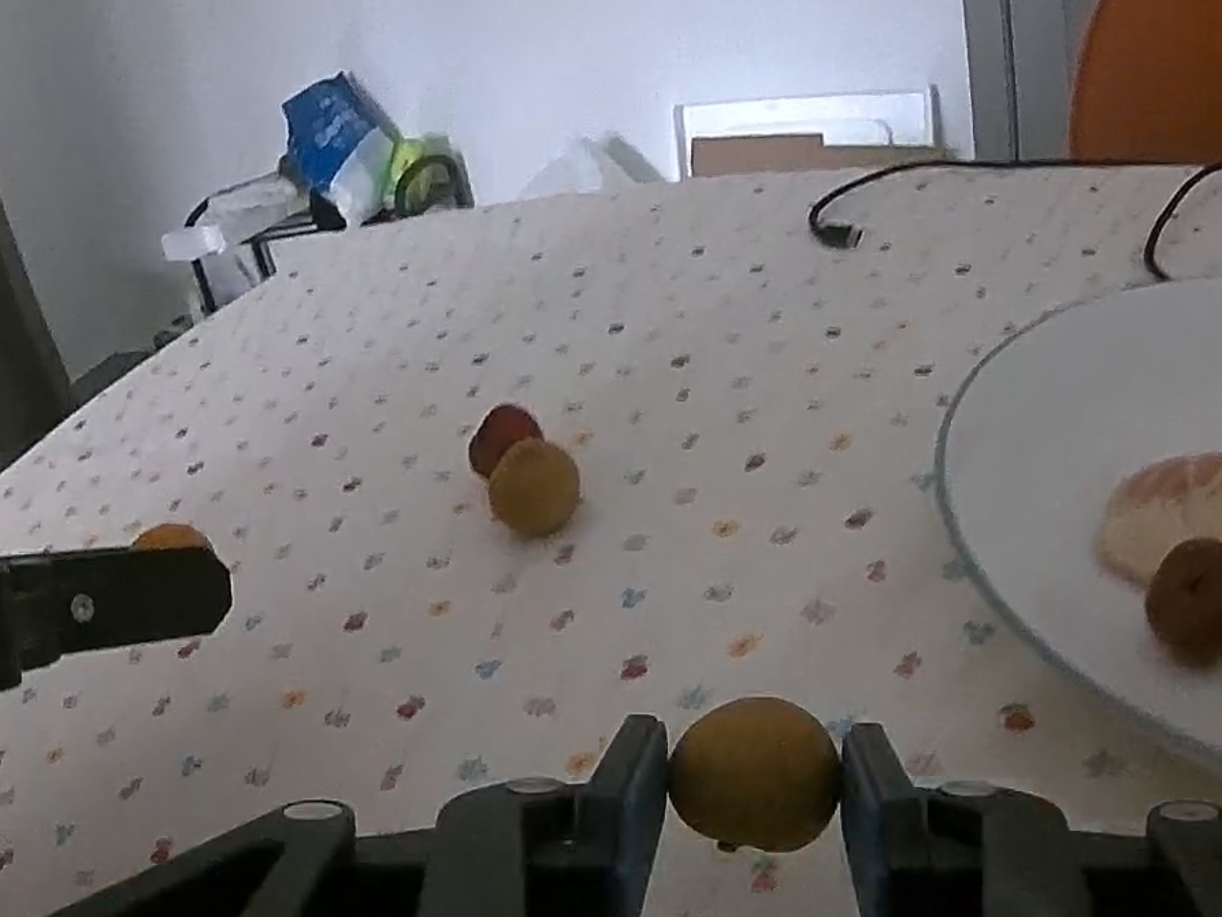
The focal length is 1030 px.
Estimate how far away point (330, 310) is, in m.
0.49
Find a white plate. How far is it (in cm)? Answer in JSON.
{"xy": [1020, 403], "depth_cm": 25.2}
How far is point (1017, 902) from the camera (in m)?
0.08
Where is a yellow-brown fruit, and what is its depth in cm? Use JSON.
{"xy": [753, 772], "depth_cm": 12.6}
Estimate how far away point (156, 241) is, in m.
2.19
